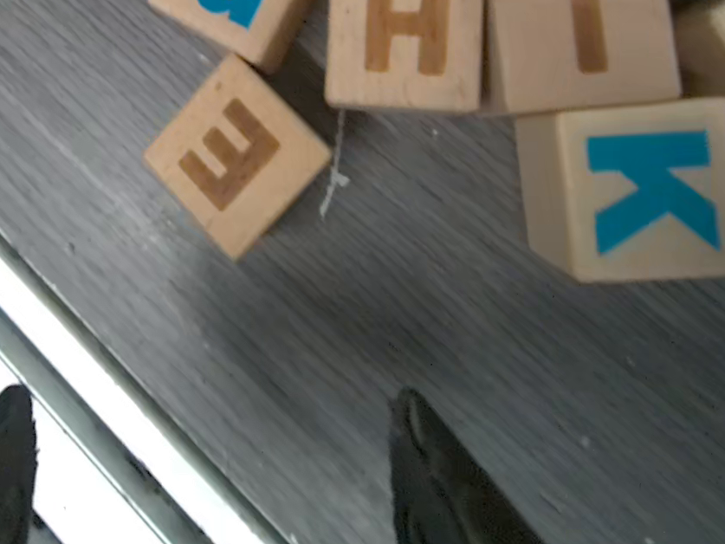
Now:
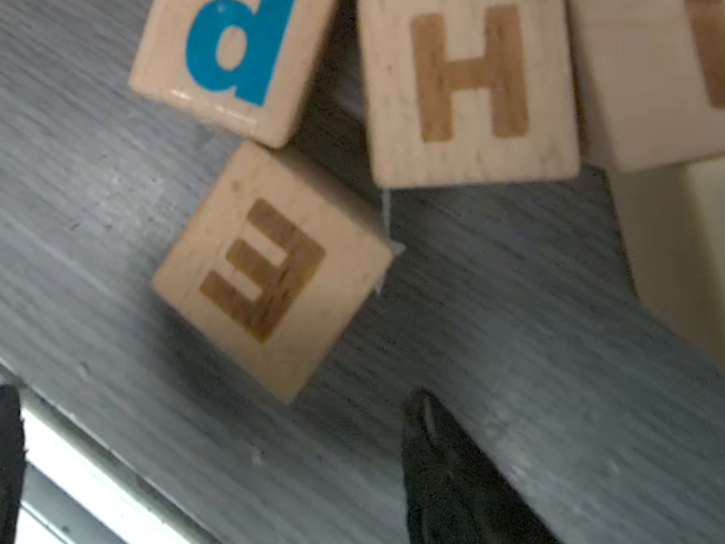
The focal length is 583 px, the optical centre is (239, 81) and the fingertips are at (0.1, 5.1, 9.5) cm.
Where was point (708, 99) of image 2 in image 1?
[577, 64]
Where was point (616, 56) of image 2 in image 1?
[515, 24]
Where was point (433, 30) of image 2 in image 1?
out of view
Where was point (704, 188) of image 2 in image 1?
[567, 130]
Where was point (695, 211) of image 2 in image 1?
[558, 147]
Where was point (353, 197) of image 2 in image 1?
[310, 117]
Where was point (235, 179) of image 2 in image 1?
[219, 81]
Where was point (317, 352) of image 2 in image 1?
[263, 220]
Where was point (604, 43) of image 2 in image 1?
[508, 14]
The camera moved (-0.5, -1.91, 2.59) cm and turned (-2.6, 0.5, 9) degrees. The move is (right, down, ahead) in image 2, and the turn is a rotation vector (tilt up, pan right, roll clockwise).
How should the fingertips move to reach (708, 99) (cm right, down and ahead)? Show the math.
Same point in image 1: (577, 64)
Lens distortion: small
Without the rotation = (577, 64) rotated by (2.6, -0.5, -9) degrees = (563, -15)
Parallax in x = 563 − 708 = -145 px
Pixels from centre = 563 − 239 = 324 px
Depth = (focal length × move right − pixels from centre × move ahead) / parallax = (583 × (-0.5) − 324 × 2.59) / (-145) = (-291.5 − 839.16) / (-145) = -1130.66 / (-145) = 7.8 cm
Right of the camera = (x − centre x) × depth / focal length = (708 − 239) × 7.8 / 583 = 6.3 cm
Down from the camera = (y − centre y) × depth / focal length = (99 − 81) × 7.8 / 583 = 0.2 cm
From the fingertips = (right, down, depth) − fingertips = (6.3, 0.2, 7.8) − (0.1, 5.1, 9.5) = (6.2, -4.9, -1.7) cm
Is that point where the fingertips would close? no
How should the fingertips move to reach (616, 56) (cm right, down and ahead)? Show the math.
Same point in image 1: (515, 24)
Lens distortion: small
Without the rotation = (515, 24) rotated by (2.6, -0.5, -9) degrees = (496, -45)
Parallax in x = 496 − 616 = -120 px
Pixels from centre = 496 − 239 = 257 px
Depth = (focal length × move right − pixels from centre × move ahead) / parallax = (583 × (-0.5) − 257 × 2.59) / (-120) = (-291.5 − 665.63) / (-120) = -957.13 / (-120) = 8.0 cm
Right of the camera = (x − centre x) × depth / focal length = (616 − 239) × 8.0 / 583 = 5.2 cm
Down from the camera = (y − centre y) × depth / focal length = (56 − 81) × 8.0 / 583 = -0.3 cm
From the fingertips = (right, down, depth) − fingertips = (5.2, -0.3, 8.0) − (0.1, 5.1, 9.5) = (5.1, -5.4, -1.5) cm
Is that point where the fingertips would close? no
